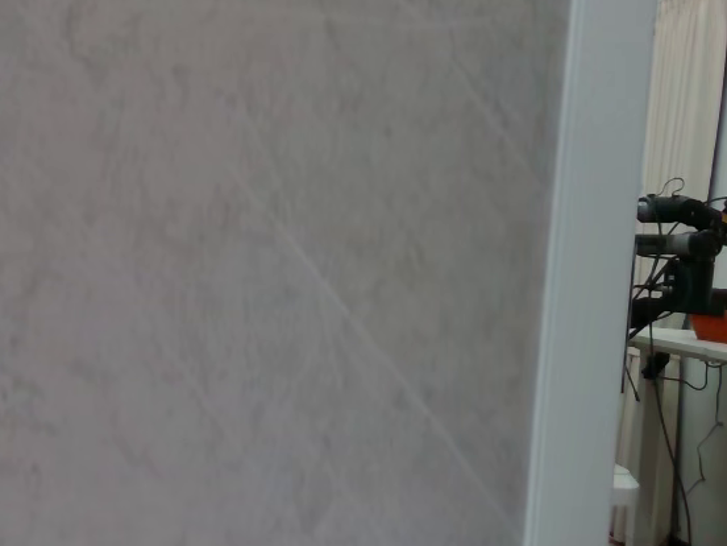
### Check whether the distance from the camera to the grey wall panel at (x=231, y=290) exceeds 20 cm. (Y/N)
Y.

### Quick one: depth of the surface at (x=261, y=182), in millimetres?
484 mm.

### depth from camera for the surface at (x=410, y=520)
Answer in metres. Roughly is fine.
0.52 m.

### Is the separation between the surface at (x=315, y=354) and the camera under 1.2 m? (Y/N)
Y.

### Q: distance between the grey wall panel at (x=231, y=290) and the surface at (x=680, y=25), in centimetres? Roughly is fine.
272 cm.

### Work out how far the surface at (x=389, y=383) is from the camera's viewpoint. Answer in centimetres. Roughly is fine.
51 cm.

